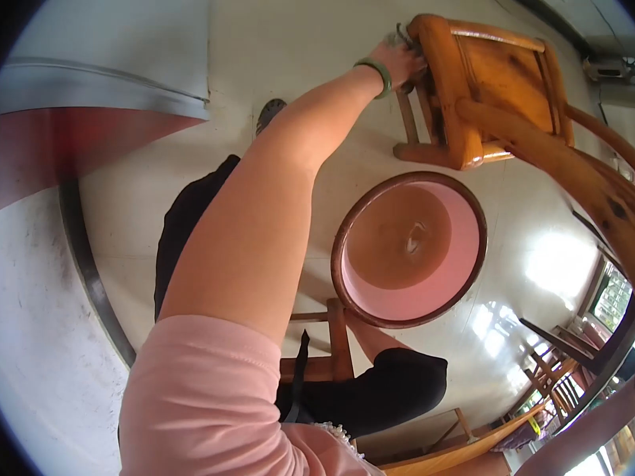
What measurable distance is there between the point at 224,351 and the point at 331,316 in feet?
2.003

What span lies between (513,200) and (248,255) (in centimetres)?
90.9

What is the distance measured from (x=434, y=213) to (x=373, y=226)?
178mm

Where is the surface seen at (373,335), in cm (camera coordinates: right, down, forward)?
(14.8, 26.3, 60.4)

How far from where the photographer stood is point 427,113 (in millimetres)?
363

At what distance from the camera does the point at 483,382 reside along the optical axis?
43.54 inches

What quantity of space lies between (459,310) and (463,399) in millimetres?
859

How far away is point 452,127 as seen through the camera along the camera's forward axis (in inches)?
11.64

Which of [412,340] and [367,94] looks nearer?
[367,94]

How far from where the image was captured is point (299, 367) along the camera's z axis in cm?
43.2

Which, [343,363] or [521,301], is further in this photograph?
[521,301]

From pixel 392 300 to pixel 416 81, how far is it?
52.2cm

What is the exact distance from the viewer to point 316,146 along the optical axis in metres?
0.206

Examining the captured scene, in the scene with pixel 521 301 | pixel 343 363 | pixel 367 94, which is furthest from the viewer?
pixel 521 301

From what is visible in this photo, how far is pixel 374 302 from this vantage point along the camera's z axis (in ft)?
1.983

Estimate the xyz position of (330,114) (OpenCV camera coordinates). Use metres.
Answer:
(0.011, -0.117, 0.210)

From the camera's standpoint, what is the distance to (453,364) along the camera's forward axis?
0.958 metres

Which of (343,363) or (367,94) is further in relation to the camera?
(343,363)

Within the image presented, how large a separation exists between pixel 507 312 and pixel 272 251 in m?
2.600

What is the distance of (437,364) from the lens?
17.21 inches

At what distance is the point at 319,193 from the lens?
640 millimetres

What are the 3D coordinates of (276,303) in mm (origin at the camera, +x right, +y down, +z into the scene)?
(-23, 37, 133)

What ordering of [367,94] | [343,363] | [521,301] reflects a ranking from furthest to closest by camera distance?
[521,301] → [343,363] → [367,94]
